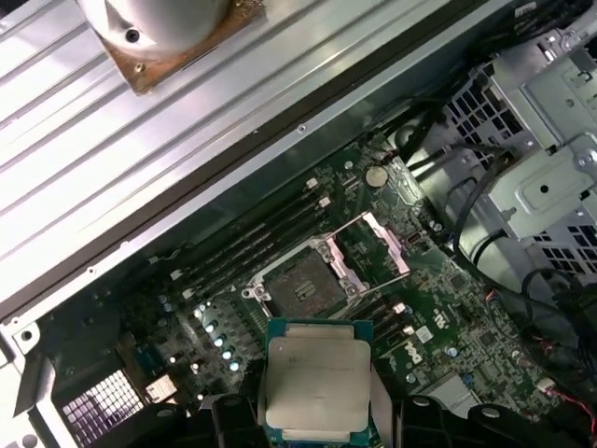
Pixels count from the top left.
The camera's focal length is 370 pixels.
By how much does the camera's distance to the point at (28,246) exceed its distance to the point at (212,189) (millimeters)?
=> 177
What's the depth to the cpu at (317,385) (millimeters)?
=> 151
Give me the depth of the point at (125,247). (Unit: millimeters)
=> 199
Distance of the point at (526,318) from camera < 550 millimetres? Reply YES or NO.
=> YES
